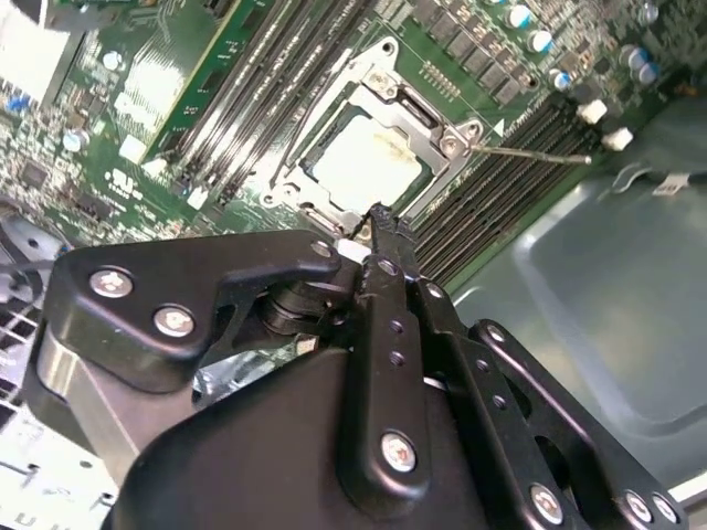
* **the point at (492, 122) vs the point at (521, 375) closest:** The point at (521, 375).
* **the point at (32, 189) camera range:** 0.23 m.
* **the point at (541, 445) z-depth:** 0.10 m.
